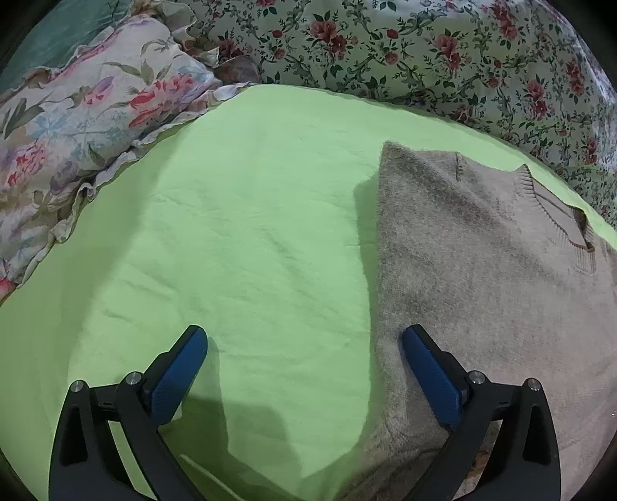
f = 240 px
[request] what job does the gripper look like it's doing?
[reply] It looks like it is folding or handling a sweater.
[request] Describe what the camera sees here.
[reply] A gripper with two black fingers and blue pads is held over a light green sheet with a grey-beige knit sweater on it and floral fabrics behind.
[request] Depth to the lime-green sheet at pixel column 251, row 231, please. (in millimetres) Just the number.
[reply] 150
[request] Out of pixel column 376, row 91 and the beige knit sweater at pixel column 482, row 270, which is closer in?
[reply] beige knit sweater at pixel column 482, row 270
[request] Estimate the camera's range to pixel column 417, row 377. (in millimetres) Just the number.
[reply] 89
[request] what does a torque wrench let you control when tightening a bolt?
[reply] The torque applied to it
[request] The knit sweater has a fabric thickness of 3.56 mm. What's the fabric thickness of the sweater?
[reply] The sweater's fabric thickness is 3.56 mm.
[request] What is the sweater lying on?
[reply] The sweater is lying on a light green sheet.
